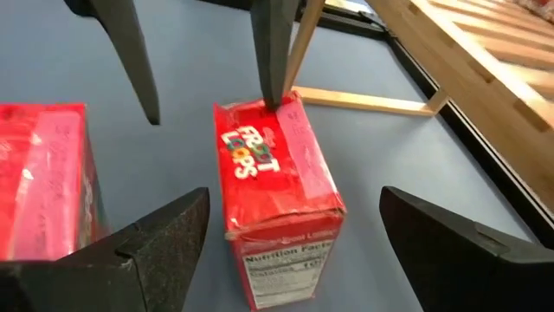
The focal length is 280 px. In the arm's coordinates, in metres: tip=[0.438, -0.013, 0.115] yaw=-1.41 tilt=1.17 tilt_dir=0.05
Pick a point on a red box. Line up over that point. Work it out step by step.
Red box: pixel (283, 206)
Spot straight below the gripper: (301, 202)
Error right in the picture ≈ -0.008 m
Error up in the picture ≈ -0.006 m
Picture right, in the arm's axes = (cos(yaw), sin(yaw)) = (cos(-1.41), sin(-1.41)) = (0.160, -0.987)
Picture up, in the arm's axes = (-sin(yaw), cos(yaw)) = (0.987, 0.160)
Move = error right · picture right + error up · picture up = -0.008 · (0.160, -0.987) + (-0.006) · (0.987, 0.160) = (-0.007, 0.007) m
Goal = tip + move = (0.438, -0.013) + (-0.007, 0.007) = (0.431, -0.006) m
Length of the move = √((-0.007)² + 0.007²) = 0.010 m
Already lined up (within 0.02 m)? 0.010 < 0.02, so yes
